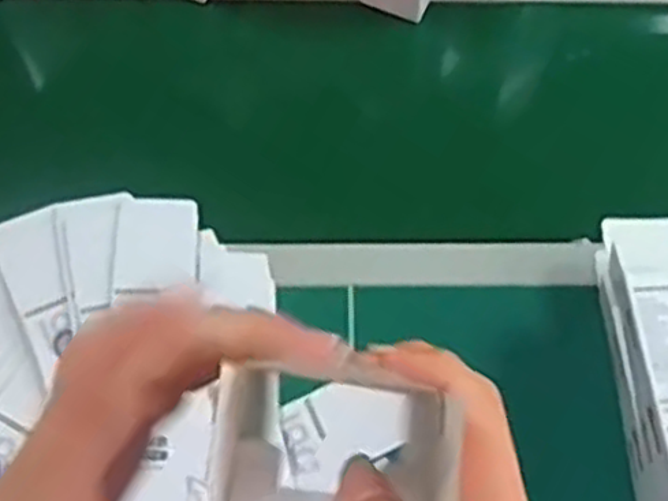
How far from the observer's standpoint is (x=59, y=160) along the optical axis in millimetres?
1112

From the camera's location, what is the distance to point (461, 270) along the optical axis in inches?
31.67

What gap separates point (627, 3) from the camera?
975 mm

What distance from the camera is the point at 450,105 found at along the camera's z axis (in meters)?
1.08

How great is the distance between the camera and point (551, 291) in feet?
2.61

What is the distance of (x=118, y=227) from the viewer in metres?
0.80

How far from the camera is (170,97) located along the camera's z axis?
1.10m

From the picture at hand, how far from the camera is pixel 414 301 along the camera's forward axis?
31.38 inches

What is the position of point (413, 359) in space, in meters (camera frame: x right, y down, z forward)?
(0.029, 0.037, 0.313)

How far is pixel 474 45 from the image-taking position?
3.339ft
